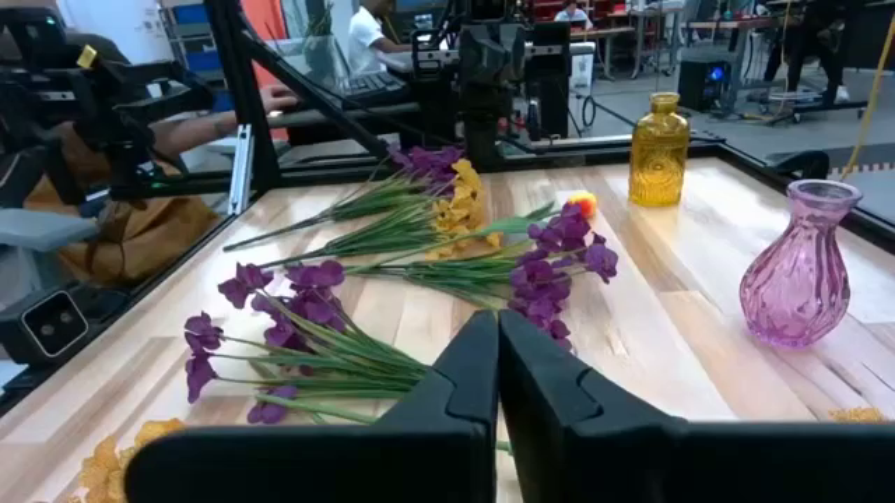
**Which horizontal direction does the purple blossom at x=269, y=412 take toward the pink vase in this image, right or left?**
Right

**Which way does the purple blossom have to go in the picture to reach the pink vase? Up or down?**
Up

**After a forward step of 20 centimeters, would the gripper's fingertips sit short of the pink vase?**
No

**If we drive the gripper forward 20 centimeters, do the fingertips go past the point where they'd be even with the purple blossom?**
Yes

